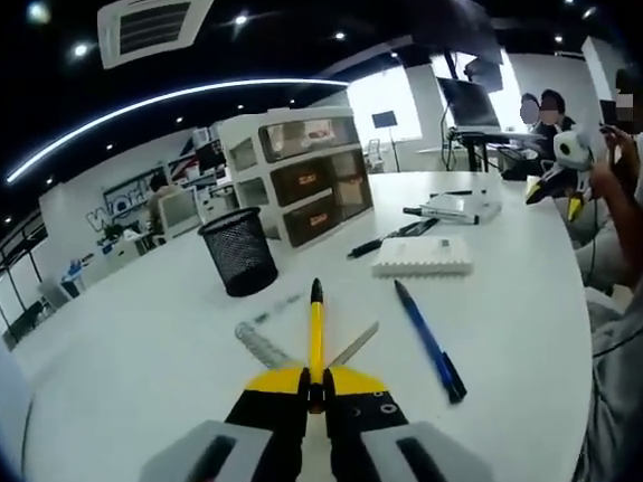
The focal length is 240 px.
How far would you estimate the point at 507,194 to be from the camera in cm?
41.6

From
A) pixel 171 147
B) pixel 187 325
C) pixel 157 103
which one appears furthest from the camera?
pixel 171 147

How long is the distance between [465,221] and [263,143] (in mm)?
337

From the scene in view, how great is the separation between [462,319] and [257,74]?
15.505ft

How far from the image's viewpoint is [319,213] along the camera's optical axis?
40.1 cm

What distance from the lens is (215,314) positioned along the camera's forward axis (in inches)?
10.35

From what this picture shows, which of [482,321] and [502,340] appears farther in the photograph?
[482,321]

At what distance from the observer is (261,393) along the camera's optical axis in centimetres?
7.8

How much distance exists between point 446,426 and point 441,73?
5140 millimetres

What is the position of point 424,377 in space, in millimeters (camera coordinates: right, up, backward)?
(70, -90, -128)

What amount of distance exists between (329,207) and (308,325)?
0.257 meters

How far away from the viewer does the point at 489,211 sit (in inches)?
12.43

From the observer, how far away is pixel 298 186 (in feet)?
1.203

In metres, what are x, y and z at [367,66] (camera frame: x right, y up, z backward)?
(0.989, 3.731, -3.952)

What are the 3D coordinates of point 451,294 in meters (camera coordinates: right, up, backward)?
(0.123, -0.049, -0.195)

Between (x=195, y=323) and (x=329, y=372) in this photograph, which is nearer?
(x=329, y=372)

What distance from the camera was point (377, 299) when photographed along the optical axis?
0.223m

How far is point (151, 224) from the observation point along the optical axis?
2016 mm

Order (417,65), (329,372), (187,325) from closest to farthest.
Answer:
1. (329,372)
2. (187,325)
3. (417,65)

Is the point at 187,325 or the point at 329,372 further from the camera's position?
the point at 187,325

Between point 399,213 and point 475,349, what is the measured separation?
0.345 m

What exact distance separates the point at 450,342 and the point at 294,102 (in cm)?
644.9

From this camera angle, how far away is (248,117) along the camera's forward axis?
314 millimetres
